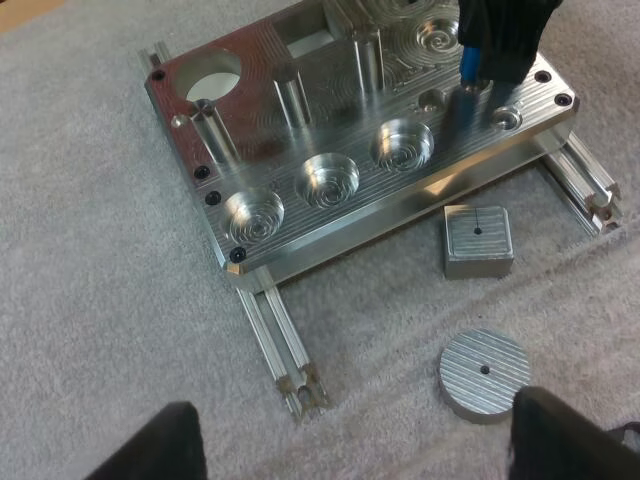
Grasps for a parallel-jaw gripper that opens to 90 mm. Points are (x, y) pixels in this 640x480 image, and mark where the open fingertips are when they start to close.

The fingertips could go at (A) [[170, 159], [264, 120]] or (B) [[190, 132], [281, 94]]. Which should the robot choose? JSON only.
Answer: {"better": "A", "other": "blocked"}

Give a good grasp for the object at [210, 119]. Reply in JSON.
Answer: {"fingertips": [[189, 152], [244, 126]]}

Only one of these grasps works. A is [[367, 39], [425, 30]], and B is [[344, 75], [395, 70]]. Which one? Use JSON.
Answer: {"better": "B", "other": "misses"}

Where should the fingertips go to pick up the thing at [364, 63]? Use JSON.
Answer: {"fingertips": [[340, 74], [399, 65]]}

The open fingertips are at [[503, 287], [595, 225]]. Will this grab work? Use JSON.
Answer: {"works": false, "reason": "slips"}

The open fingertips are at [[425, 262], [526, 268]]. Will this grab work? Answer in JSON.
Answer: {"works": true}

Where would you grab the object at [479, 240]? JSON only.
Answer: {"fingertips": [[426, 279], [513, 215]]}

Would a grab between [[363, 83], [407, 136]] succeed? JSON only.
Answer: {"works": false, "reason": "misses"}

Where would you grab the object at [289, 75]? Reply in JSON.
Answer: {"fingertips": [[266, 114], [323, 97]]}

